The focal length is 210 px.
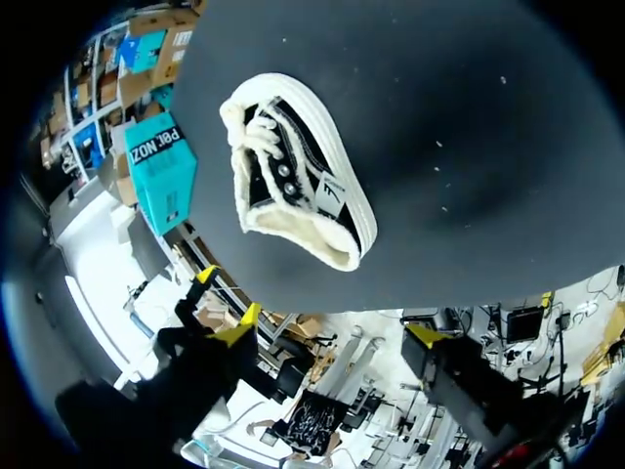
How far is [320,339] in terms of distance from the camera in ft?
8.387

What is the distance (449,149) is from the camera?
0.144 m

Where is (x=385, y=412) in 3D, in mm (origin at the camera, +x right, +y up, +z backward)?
(1161, -3224, -2979)

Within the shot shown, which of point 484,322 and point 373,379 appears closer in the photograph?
point 484,322

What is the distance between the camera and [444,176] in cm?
16.2

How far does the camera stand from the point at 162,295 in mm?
2317

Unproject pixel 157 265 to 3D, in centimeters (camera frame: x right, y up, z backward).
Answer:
(-240.6, -22.1, -218.1)

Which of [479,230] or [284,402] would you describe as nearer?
[479,230]

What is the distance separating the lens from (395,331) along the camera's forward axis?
171.1 centimetres

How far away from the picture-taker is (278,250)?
404 mm

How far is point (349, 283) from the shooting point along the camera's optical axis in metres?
0.343

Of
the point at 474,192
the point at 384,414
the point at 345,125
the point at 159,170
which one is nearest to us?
the point at 474,192

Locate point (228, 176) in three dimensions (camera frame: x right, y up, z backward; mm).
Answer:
(-193, 143, -350)

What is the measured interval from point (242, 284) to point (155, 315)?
2.837m

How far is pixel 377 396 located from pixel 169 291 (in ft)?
13.207

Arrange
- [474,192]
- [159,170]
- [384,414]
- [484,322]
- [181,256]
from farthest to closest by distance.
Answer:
[384,414], [181,256], [484,322], [159,170], [474,192]

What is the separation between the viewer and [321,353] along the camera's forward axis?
2802mm

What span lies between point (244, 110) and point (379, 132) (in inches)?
5.76

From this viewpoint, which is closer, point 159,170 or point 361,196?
point 361,196

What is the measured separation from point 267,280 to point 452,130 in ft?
1.714

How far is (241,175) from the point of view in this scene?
7.66 inches

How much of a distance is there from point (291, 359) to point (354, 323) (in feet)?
3.605

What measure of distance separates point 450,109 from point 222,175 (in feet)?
1.316
